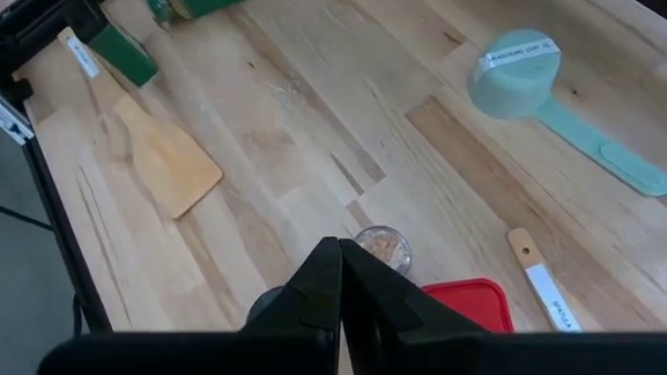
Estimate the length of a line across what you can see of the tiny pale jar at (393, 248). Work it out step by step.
Actual span ≈ 3.5 cm
Edges: (366, 229), (411, 261)
Apparent span = √((411 - 366)² + (261 - 229)²) = 55 px
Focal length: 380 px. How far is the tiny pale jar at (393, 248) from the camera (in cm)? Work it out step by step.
Depth = focal length · actual span / apparent span = 380 · 3.5 / 55 = 24.2 cm
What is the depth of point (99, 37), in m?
0.338
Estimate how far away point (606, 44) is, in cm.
29.6
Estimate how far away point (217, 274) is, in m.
0.322
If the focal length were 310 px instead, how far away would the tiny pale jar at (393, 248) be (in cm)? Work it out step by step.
Depth = focal length · actual span / apparent span = 310 · 3.5 / 55 = 19.7 cm
